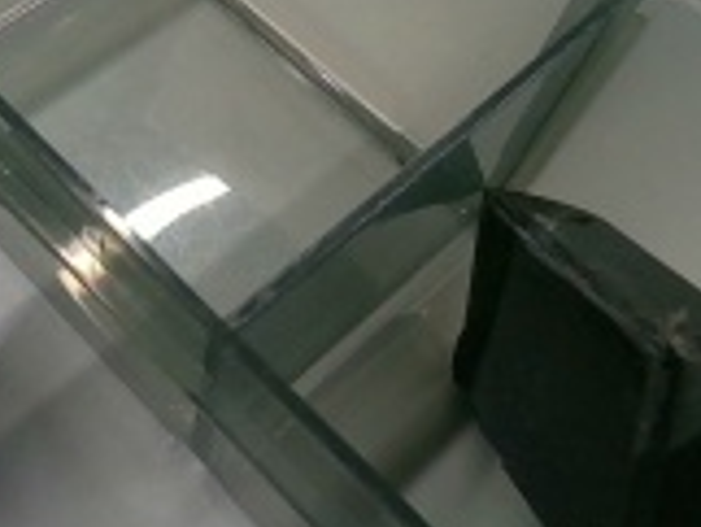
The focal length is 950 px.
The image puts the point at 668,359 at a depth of 7cm.
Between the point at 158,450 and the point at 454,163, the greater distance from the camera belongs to the point at 158,450.
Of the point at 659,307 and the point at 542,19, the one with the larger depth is the point at 542,19.
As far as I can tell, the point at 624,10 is 9cm from the camera.
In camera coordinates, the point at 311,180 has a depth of 12cm.
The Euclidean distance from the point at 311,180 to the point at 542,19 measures 4cm.
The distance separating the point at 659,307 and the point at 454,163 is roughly 2cm.
